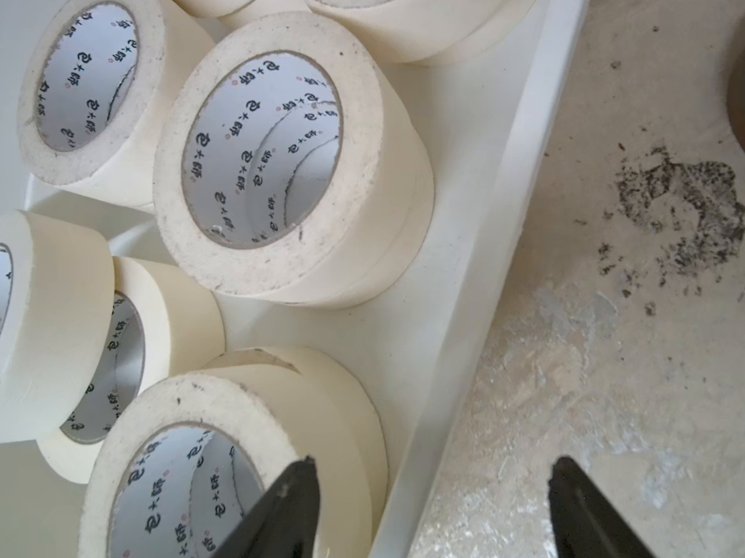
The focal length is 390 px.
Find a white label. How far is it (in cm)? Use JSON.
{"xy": [89, 67], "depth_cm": 22.8}
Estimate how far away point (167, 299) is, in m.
0.220
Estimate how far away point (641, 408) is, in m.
0.169
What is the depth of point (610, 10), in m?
0.202
